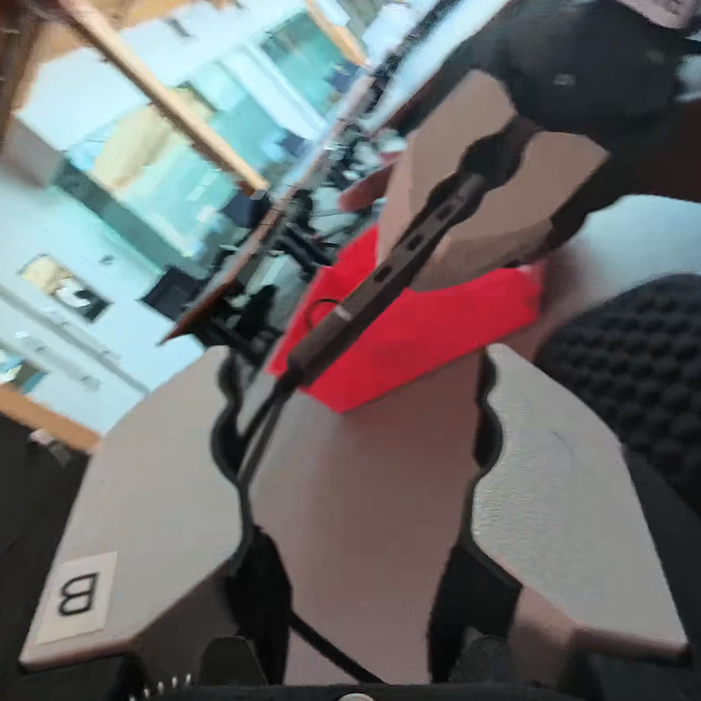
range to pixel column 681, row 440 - 23 cm
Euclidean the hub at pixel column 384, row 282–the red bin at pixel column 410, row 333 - 30 cm
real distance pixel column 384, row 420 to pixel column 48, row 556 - 44 cm
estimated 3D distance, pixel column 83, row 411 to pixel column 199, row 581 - 539 cm
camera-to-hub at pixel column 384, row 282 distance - 17 cm
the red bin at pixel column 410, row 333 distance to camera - 46 cm
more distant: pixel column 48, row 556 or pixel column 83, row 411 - pixel column 83, row 411
